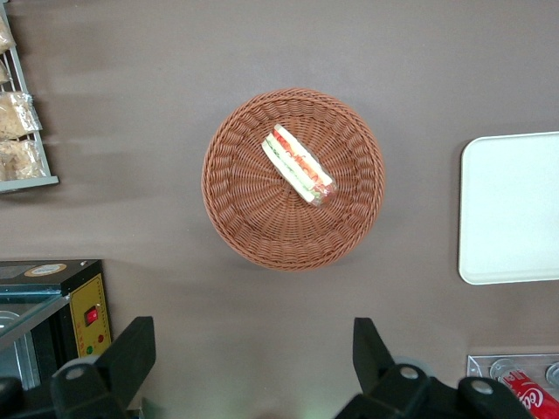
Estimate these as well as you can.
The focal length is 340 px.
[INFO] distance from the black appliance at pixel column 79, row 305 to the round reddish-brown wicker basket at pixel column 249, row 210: 32.0cm
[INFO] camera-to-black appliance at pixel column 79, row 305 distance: 55.5cm
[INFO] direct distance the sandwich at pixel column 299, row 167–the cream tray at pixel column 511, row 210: 40.0cm
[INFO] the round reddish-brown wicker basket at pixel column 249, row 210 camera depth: 59.6cm
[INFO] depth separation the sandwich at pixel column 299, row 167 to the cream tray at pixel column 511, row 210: 10.5cm
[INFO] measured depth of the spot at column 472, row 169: 58.2cm
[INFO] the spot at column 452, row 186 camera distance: 59.1cm
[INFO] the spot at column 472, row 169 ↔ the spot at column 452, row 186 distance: 4.2cm
